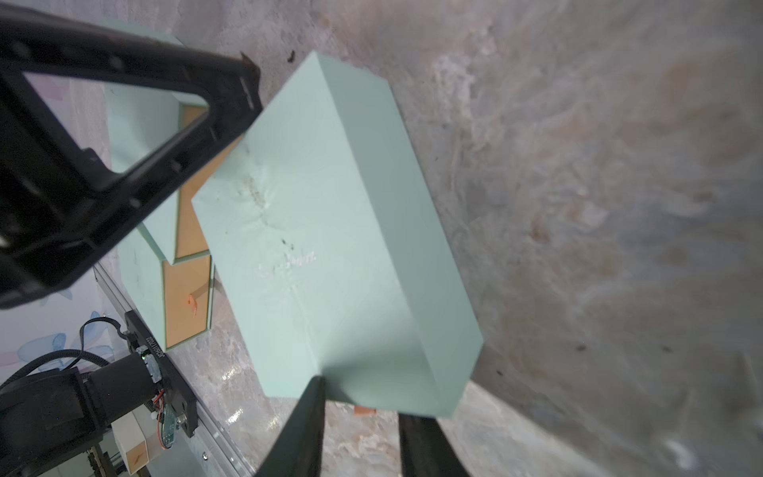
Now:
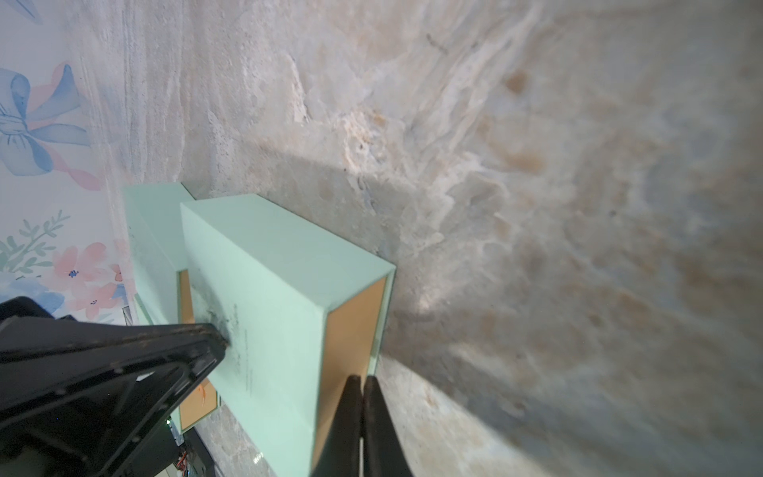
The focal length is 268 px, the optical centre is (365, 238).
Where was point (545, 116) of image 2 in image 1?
out of view
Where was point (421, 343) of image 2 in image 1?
[538, 152]
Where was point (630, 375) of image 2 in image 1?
out of view
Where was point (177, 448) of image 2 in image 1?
[153, 385]
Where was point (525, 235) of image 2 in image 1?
out of view
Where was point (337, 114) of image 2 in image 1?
out of view
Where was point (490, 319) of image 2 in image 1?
[679, 73]
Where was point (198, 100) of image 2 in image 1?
out of view
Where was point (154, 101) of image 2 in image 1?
out of view
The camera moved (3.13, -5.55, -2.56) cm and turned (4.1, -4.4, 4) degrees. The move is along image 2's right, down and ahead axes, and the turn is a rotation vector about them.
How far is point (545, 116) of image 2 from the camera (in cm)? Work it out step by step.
Match in image 1: out of view, so can't triangulate
Estimated depth ≈ 6.2 cm
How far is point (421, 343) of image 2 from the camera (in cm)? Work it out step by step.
Match in image 1: (538, 152)
Lens distortion: small
Corrected for the turn = (538, 152) rotated by (-4.1, 4.4, -4) degrees = (558, 156)
Disparity in y = 156 - 343 = -187 px
Pixels from centre = 156 - 238 = -82 px
Depth = (focal length × move down - pixels from centre × move ahead) / disparity = (268 × (-5.55) - (-82) × (-2.56)) / (-187) = (-1487.4 - 209.92) / (-187) = -1697.32 / (-187) = 9.1 cm
